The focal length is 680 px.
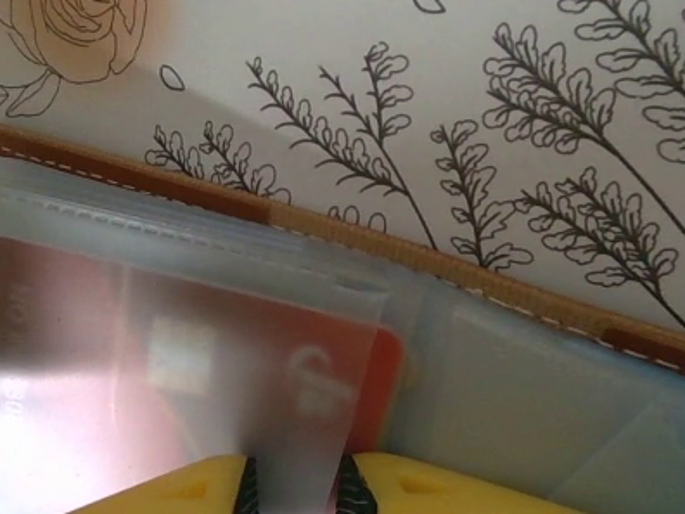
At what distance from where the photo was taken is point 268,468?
0.091 meters

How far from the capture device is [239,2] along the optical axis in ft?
0.280

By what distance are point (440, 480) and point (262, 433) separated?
24 mm

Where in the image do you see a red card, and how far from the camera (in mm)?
[173,357], 90 mm

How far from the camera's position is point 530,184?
3.06 inches

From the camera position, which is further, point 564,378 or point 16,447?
point 16,447

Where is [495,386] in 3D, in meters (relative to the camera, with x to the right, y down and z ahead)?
(0.017, 0.015, 0.079)

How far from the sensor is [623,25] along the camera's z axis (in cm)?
7.0

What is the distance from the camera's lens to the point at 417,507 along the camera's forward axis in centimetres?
7.4

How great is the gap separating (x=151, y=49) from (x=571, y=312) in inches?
2.57

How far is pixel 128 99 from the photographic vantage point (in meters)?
0.097

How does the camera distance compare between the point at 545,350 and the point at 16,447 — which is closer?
the point at 545,350

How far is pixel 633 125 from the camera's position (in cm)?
7.2

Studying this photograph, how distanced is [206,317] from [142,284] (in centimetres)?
1.0

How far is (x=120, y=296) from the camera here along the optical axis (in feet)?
0.296

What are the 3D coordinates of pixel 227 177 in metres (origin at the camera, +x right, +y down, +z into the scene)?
(-0.016, -0.011, 0.094)

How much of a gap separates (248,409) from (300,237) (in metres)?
0.023
